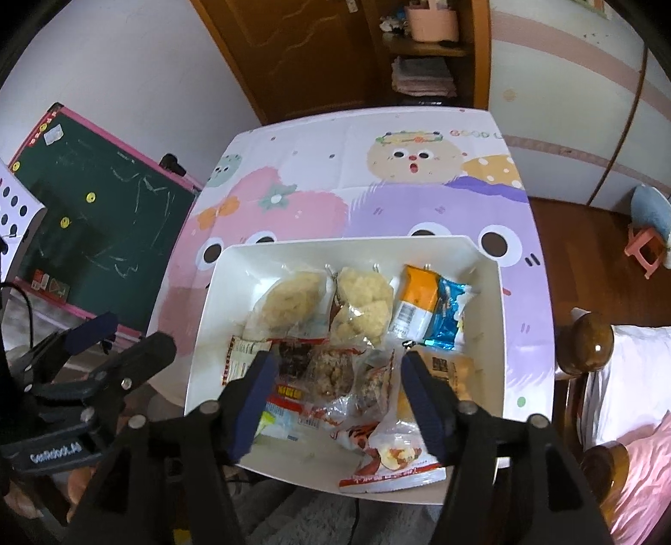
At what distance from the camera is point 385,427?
0.594 feet

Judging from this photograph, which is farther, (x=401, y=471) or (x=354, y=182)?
(x=354, y=182)

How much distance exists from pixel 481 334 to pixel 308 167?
404 millimetres

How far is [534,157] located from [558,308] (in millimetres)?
655

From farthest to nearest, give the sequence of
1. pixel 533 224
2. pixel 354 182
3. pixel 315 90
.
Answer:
pixel 315 90 > pixel 354 182 > pixel 533 224

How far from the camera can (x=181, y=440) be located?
59 mm

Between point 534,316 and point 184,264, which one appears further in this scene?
point 184,264

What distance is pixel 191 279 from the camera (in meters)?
0.427

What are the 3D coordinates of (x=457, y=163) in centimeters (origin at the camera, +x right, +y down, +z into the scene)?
(20.7, -18.9, 38.5)

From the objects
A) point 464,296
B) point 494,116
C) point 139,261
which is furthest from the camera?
point 494,116

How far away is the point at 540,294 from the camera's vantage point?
0.259 metres

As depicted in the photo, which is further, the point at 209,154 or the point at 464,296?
the point at 209,154

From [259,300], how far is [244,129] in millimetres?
1483

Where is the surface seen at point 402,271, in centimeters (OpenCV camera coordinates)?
(7.7, -0.2, 29.2)

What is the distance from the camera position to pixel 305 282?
311 millimetres

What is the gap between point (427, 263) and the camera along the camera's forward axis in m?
0.272

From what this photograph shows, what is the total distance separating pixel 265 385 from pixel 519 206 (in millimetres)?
408

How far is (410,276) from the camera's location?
0.910 feet

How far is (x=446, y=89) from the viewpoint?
86.1 centimetres

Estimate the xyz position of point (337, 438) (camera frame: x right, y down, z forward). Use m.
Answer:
(0.002, 0.167, 0.225)

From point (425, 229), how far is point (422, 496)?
0.318 meters

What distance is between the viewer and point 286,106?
4.789 feet

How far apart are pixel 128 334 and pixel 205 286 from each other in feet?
1.235
